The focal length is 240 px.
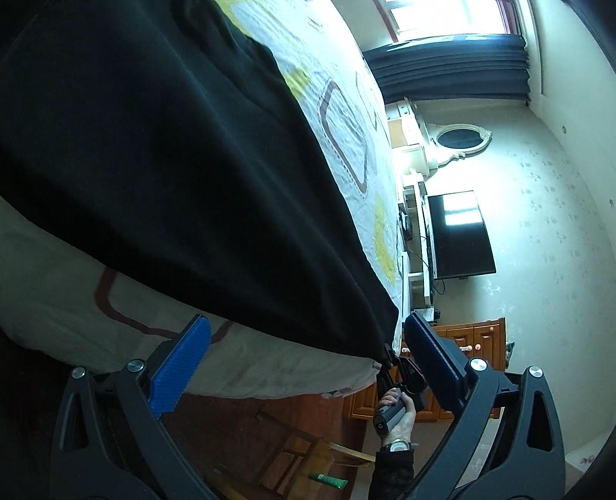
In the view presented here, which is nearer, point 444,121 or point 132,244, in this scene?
point 132,244

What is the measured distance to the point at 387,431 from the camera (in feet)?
0.984

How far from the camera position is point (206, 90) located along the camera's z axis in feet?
0.395

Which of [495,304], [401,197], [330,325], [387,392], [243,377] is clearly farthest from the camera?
[401,197]

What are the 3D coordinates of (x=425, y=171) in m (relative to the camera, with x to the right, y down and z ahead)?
(1.282, -0.842, 2.258)

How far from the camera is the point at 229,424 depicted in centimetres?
63.1

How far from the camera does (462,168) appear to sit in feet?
7.112

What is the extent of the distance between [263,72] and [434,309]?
179.6cm

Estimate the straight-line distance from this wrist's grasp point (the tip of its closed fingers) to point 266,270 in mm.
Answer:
50

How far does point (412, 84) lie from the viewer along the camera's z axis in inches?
92.85

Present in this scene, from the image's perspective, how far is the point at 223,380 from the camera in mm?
178

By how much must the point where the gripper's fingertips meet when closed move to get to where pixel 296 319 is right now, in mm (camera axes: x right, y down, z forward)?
(-9, 24, 63)

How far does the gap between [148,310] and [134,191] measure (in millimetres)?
62

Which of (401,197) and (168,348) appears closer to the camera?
(168,348)

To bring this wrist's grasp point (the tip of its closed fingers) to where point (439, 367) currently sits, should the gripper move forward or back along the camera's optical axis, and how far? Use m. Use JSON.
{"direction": "back", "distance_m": 0.058}

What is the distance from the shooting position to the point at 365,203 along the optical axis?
455 mm

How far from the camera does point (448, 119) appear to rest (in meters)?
2.563

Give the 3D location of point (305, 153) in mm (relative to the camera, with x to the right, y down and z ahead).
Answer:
(-2, -91, 213)

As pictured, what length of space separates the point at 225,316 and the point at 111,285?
74 millimetres

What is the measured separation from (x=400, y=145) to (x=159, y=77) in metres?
2.571

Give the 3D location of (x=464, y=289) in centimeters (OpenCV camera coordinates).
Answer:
(130.8, 33.7, 165.4)

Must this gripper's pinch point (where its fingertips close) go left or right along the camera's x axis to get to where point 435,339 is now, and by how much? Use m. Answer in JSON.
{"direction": "right", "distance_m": 0.052}

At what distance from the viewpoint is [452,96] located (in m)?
2.327

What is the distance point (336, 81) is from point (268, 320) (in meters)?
0.507

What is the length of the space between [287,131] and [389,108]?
3161 mm

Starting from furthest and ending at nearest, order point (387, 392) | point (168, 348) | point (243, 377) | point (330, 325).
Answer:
1. point (387, 392)
2. point (330, 325)
3. point (243, 377)
4. point (168, 348)

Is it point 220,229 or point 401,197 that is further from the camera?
point 401,197
